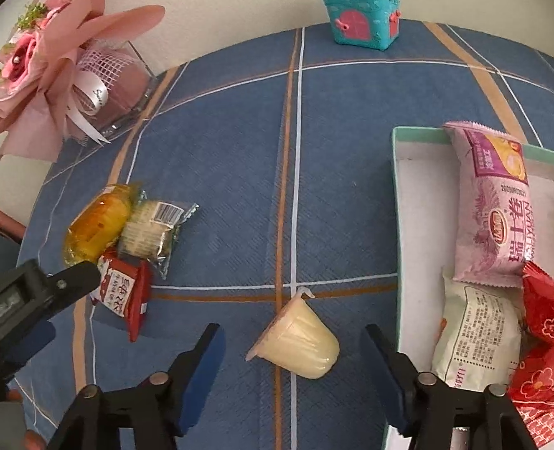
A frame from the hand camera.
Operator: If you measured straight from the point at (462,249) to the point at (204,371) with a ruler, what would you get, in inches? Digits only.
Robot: 5.4
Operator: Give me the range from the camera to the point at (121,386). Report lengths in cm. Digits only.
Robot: 15.6
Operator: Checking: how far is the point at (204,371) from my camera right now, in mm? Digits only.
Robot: 81
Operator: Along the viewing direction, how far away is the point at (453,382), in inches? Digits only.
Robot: 3.3
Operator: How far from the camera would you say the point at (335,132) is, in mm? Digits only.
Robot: 193
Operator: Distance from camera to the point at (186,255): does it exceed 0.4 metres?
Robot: No.
